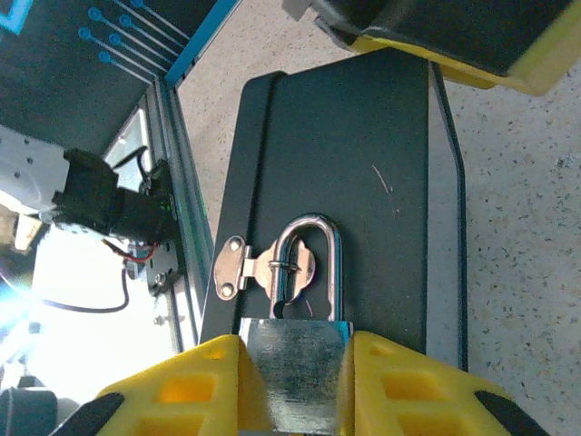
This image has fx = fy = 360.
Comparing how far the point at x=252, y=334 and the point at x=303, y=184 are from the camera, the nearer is the point at x=252, y=334.
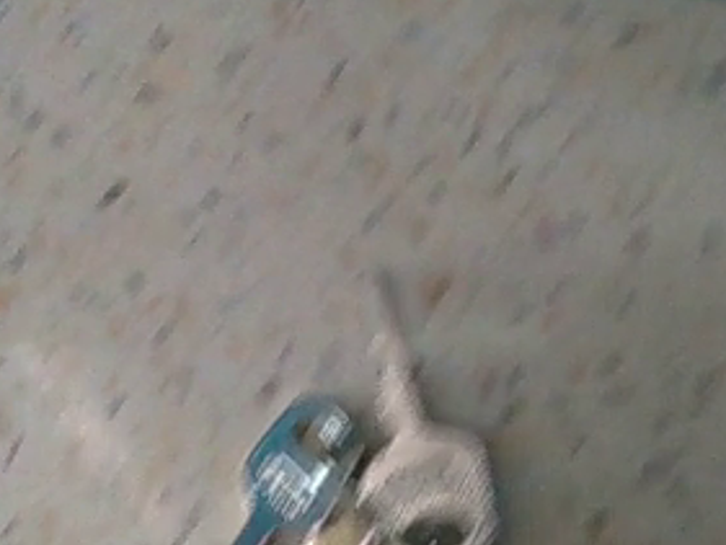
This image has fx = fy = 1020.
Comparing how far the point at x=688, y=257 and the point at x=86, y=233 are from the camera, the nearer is the point at x=688, y=257.
